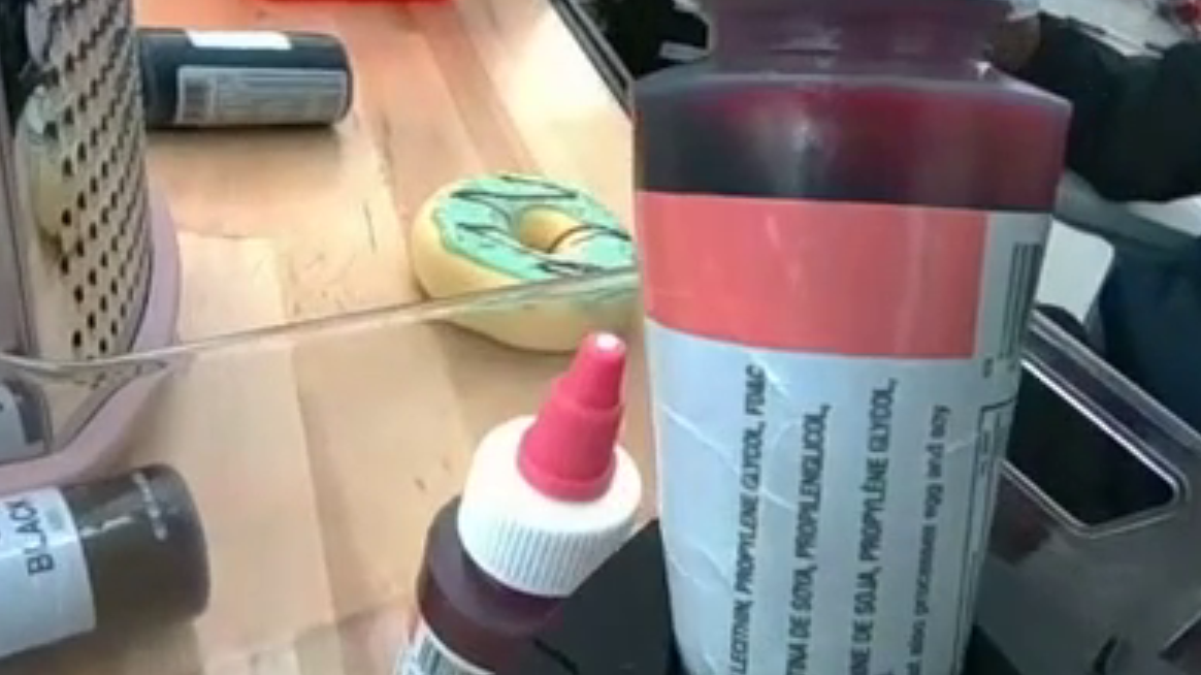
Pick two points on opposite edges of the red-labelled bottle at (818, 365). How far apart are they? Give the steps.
Real size ≈ 2.5 cm
Edge pixels: (651, 365), (1019, 365)
Size in the image = 1019 - 651 = 368 px
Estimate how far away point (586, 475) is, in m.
0.166
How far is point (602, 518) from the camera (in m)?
0.168
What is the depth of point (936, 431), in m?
0.065
